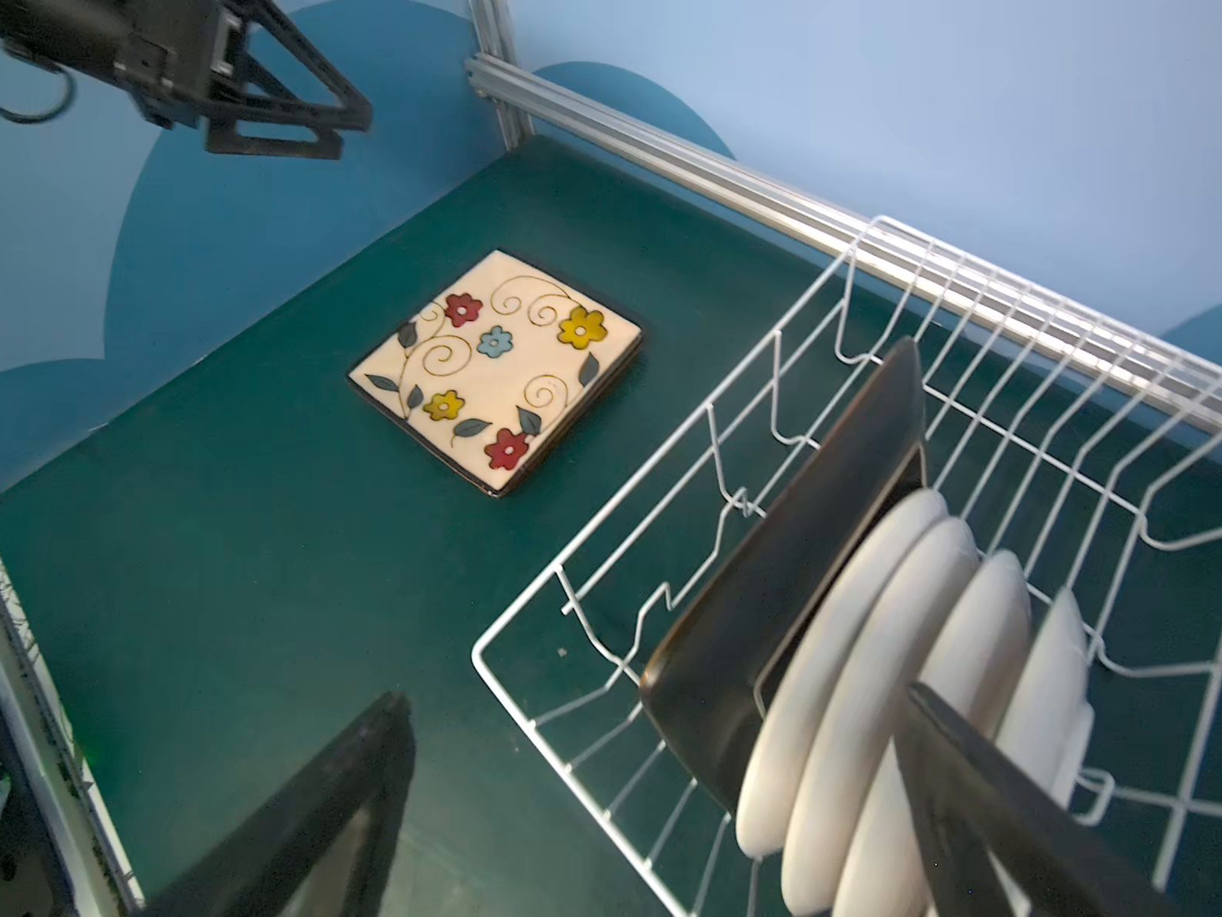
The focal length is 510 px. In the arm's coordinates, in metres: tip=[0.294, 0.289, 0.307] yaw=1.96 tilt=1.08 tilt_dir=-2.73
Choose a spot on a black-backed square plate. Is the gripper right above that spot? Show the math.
Black-backed square plate: pixel (801, 556)
Going straight down, the gripper lands at: (655, 774)
Gap right in the image ≈ 0.062 m
Gap up in the image ≈ 0.062 m
Image right, in the arm's axes = (cos(yaw), sin(yaw)) = (cos(1.96), sin(1.96)) = (-0.379, 0.925)
Image up, in the arm's axes = (-sin(yaw), cos(yaw)) = (-0.925, -0.379)
Move = gap right × image right + gap up × image up = 0.062 × (-0.379, 0.925) + 0.062 × (-0.925, -0.379) = (-0.081, 0.034) m
Target = tip + move = (0.294, 0.289) + (-0.081, 0.034) = (0.213, 0.323) m
Length of the move = √((-0.081)² + 0.034²) = 0.088 m
Lined up (within 0.02 m)? 0.088 ≥ 0.02, so no
